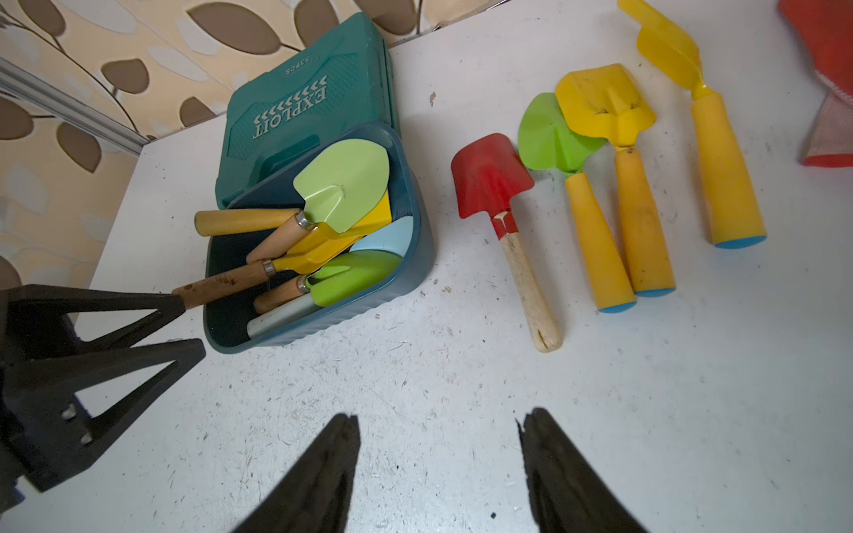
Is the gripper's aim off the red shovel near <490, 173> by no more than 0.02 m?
No.
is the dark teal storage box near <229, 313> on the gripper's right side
No.
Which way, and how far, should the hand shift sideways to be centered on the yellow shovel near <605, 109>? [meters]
Right 0.138 m.
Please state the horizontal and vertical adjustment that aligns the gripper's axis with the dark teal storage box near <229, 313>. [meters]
Left 0.217 m; down 0.099 m.
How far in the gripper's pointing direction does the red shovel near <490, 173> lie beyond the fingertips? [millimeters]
214 mm.
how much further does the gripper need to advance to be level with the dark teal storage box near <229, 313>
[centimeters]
19.2 cm.
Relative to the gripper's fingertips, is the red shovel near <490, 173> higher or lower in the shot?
Higher.
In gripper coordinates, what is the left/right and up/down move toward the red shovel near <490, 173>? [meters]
Right 0.049 m; up 0.033 m.
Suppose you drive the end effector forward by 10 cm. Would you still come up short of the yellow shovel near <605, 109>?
Yes.
